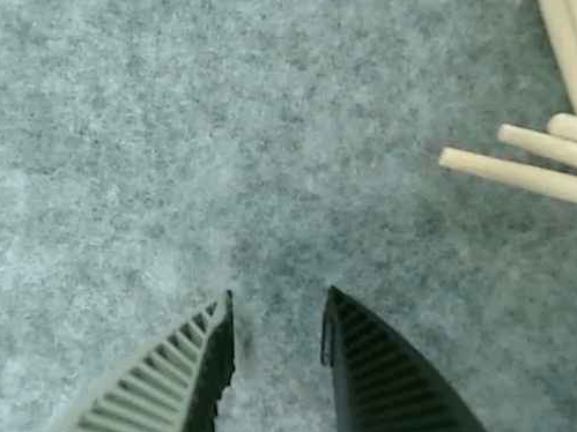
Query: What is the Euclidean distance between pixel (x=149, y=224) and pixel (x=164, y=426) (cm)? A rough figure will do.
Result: About 7 centimeters.
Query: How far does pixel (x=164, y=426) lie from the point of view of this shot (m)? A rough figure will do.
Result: About 0.08 meters.
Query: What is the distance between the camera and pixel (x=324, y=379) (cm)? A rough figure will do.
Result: About 14 centimeters.
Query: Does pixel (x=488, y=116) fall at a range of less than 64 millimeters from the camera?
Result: No.
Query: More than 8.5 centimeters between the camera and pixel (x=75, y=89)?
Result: Yes.
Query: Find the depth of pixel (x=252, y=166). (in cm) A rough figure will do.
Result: About 14 centimeters.
